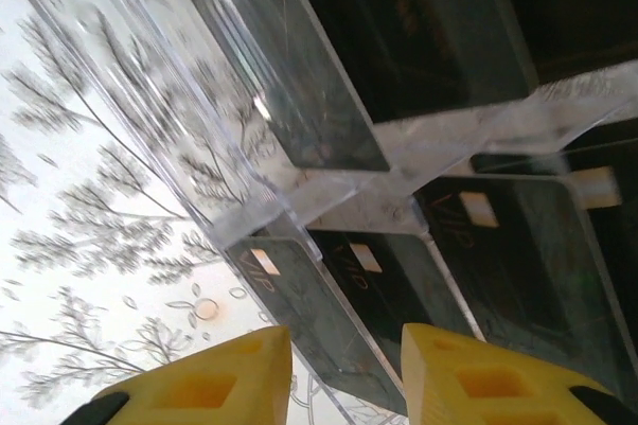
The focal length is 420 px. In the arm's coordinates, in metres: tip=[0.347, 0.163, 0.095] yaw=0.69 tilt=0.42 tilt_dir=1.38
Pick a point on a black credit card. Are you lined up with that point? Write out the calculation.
Black credit card: at (387, 273)
Where the gripper would land: (280, 241)
Offset right in the image ~ 0.021 m
Offset up in the image ~ 0.005 m (measured in the arm's xy plane; from this camera angle, the point appears below the landing spot)
Image right, in the arm's axes = (cos(yaw), sin(yaw)) = (cos(0.69), sin(0.69)) = (0.771, 0.637)
Image up, in the arm's axes = (-sin(yaw), cos(yaw)) = (-0.637, 0.771)
Move = offset right * image right + offset up * image up = 0.021 * (0.771, 0.637) + 0.005 * (-0.637, 0.771) = (0.013, 0.017) m
Target = tip + move = (0.347, 0.163) + (0.013, 0.017) = (0.360, 0.180) m
Distance to move = sqrt(0.013**2 + 0.017**2) = 0.021 m
Lined up (within 0.02 m)? 0.021 >= 0.02, so no
